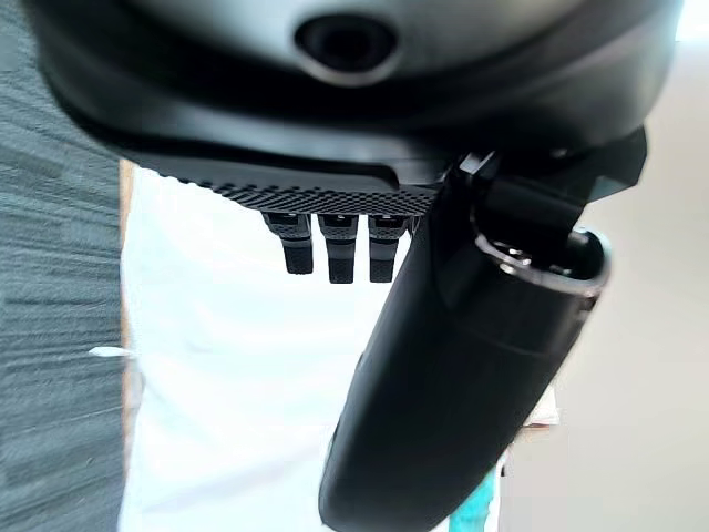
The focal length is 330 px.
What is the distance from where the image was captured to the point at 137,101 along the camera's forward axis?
0.050 m

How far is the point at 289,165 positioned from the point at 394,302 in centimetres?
3.2

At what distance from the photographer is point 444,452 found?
0.065 m

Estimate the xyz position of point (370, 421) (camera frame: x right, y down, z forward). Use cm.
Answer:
(0.0, 2.9, 6.8)

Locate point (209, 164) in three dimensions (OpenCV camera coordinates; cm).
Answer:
(-3.0, -2.2, 6.4)

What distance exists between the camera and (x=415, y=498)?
69 millimetres

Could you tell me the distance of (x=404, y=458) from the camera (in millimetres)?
67

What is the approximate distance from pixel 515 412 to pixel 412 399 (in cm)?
1.9

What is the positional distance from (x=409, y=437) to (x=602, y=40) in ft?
0.226

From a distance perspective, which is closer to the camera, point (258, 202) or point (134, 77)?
point (134, 77)

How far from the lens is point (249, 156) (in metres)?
0.061

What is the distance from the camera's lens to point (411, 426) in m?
0.064

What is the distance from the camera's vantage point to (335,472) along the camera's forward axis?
0.248 ft

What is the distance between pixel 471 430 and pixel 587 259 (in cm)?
3.7

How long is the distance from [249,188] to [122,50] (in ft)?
0.109

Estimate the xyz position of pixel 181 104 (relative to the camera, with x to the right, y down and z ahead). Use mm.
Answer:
(-28, -26, 51)

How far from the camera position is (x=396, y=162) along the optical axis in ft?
0.201

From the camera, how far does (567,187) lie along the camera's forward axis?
5.5 cm

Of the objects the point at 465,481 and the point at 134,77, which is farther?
the point at 465,481

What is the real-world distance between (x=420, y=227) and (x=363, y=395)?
0.036m
